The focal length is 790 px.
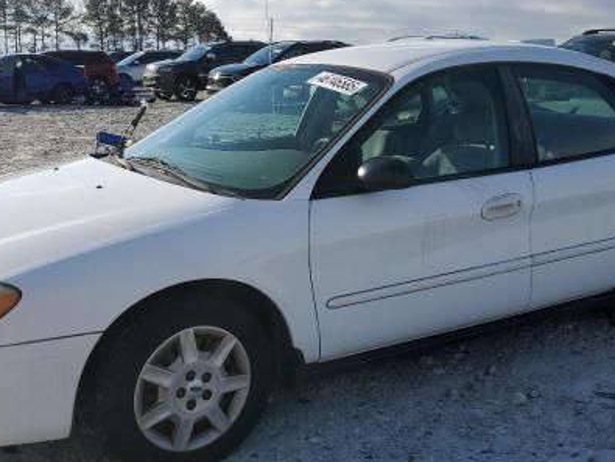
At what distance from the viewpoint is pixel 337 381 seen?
3763 millimetres

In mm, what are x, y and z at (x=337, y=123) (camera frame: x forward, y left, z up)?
(3316, -122, 446)

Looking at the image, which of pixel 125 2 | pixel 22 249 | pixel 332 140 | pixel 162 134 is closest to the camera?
pixel 22 249

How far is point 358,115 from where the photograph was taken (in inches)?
129

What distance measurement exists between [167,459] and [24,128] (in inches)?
570

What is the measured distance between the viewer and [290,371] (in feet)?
10.2

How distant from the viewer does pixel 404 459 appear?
3.06m

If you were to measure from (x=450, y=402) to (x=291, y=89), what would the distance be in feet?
5.32

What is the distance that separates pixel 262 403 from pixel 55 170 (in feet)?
5.28

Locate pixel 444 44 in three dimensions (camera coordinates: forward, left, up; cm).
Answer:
(395, -67, 92)

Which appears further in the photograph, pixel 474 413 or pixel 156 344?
pixel 474 413

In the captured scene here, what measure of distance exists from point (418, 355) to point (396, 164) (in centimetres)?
128

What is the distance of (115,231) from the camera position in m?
2.76

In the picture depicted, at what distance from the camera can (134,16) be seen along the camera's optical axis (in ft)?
245

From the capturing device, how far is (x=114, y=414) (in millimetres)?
2695

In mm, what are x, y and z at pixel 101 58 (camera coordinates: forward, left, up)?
(24939, 6480, 5442)

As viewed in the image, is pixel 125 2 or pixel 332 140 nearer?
pixel 332 140

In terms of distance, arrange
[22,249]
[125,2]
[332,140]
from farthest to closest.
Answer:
[125,2] > [332,140] > [22,249]

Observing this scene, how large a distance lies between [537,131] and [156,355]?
6.80 feet

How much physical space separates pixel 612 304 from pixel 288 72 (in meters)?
2.12

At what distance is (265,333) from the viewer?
3.01m

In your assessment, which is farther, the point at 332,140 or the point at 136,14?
the point at 136,14

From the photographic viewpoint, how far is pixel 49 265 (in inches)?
102
